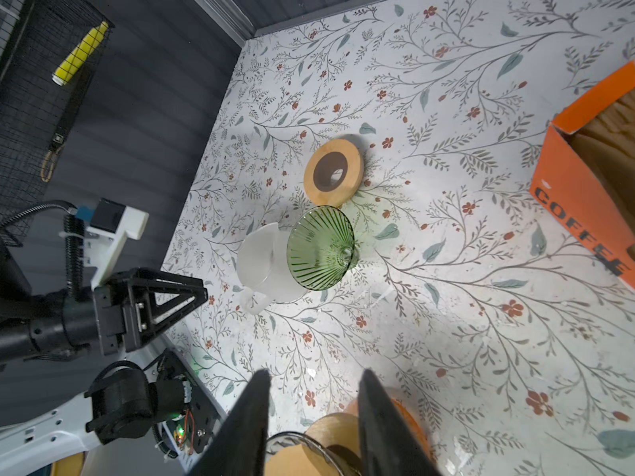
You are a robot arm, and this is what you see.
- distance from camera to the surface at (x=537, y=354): 9.7 inches
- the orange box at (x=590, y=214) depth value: 8.0 inches
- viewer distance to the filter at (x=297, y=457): 7.3 inches
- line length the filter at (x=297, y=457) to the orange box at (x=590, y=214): 10.6 inches
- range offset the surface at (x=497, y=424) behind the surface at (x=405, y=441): 7.4 inches
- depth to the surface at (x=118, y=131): 22.7 inches
